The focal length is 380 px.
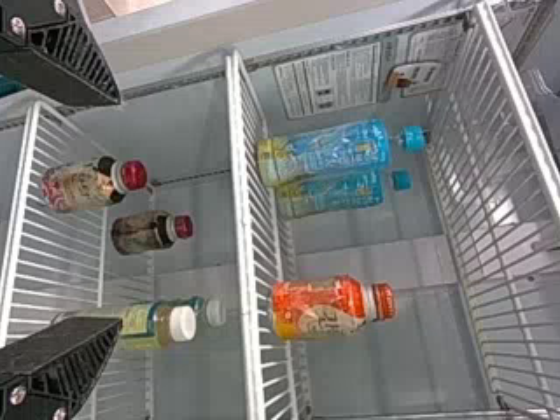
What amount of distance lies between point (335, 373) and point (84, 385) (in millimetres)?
588

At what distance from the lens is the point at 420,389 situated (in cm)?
63.1

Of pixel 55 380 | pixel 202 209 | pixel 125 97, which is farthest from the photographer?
pixel 202 209

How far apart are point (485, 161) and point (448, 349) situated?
32.2cm

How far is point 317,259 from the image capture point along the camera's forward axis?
27.61 inches

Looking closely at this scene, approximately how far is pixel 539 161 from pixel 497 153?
10.1 cm

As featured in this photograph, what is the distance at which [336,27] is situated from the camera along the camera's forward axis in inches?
18.17

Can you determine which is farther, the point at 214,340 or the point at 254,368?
the point at 214,340

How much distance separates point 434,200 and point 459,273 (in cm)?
14.1

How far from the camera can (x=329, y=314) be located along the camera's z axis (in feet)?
1.305

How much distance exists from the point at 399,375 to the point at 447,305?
142mm

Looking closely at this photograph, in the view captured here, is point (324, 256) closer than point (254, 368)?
No

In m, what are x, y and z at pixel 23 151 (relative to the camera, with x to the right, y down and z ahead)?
(-0.329, -0.075, 0.466)

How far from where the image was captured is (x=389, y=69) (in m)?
0.542

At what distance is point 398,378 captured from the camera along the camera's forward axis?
64.1cm

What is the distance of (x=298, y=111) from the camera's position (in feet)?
2.004

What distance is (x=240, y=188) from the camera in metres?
0.390

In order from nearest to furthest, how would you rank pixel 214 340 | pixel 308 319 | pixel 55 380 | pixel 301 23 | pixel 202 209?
pixel 55 380 → pixel 308 319 → pixel 301 23 → pixel 214 340 → pixel 202 209

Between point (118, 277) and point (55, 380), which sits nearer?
point (55, 380)

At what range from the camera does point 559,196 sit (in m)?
0.340

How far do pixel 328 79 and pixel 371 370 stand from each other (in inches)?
18.82

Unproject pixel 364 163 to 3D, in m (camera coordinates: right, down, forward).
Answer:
(0.103, -0.057, 0.473)

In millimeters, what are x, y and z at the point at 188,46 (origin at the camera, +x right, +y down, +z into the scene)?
(-114, -202, 460)
